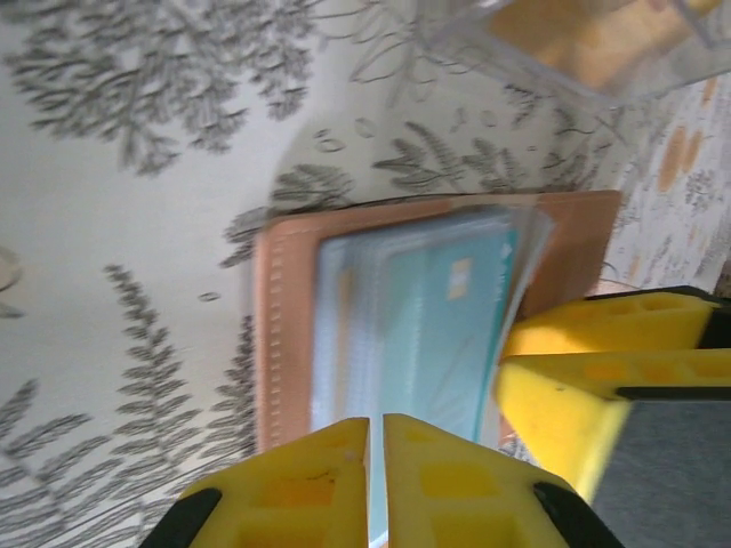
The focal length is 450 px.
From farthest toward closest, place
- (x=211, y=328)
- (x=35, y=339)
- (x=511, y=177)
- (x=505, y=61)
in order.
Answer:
(x=511, y=177)
(x=505, y=61)
(x=211, y=328)
(x=35, y=339)

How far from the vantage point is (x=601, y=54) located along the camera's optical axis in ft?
0.429

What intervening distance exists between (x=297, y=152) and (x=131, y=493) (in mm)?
75

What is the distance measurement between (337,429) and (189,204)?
4.9 cm

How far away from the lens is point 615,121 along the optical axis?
0.624 feet

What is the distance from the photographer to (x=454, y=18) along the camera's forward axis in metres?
0.103

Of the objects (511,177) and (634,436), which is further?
(511,177)

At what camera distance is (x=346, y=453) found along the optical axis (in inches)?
2.90

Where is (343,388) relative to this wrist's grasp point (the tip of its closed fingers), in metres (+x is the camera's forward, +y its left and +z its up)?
(0.010, 0.008, 0.008)

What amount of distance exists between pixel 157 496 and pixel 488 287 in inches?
3.74

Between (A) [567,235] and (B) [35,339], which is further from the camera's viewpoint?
(A) [567,235]

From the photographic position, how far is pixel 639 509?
0.107 m

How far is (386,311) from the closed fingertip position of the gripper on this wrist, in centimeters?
2.7

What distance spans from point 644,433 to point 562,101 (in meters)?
0.111

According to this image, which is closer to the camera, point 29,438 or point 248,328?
point 29,438

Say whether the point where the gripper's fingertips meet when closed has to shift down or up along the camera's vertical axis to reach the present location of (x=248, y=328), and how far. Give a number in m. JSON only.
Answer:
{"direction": "up", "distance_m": 0.023}

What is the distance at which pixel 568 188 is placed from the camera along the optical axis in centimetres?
17.8

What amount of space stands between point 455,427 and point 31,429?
4.22 inches

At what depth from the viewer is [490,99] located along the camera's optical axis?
0.127 m

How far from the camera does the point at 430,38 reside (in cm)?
10.3

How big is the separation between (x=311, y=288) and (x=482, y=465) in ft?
0.155

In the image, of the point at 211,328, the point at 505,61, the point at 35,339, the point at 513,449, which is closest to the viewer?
the point at 35,339

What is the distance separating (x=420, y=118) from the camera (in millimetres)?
110

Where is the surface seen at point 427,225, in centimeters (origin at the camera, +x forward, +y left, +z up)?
(10.6, -1.4, 1.2)

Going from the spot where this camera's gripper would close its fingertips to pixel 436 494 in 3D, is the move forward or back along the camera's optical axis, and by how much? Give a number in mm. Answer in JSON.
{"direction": "back", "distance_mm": 21}

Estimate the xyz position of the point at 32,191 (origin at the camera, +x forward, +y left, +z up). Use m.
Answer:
(0.062, 0.047, 0.012)

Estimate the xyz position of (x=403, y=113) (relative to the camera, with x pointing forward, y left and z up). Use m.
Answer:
(0.105, -0.008, 0.038)
